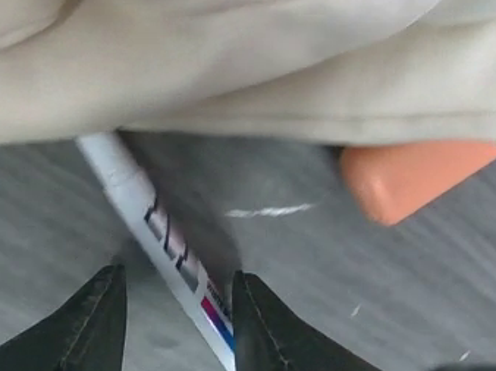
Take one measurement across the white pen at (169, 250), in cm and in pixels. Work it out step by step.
Actual size: about 1.0 cm
Opposite edges: (151, 262), (185, 241)
Apparent size = sqrt((185 - 151)^2 + (262 - 241)^2) = 40 px
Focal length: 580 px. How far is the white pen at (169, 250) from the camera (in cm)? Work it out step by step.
Depth = focal length * actual size / apparent size = 580 * 1.0 / 40 = 14.5 cm
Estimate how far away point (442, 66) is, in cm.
10.8
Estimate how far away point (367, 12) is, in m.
0.095
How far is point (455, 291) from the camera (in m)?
0.169
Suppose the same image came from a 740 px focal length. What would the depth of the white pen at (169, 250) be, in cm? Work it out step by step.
Depth = focal length * actual size / apparent size = 740 * 1.0 / 40 = 18.5 cm
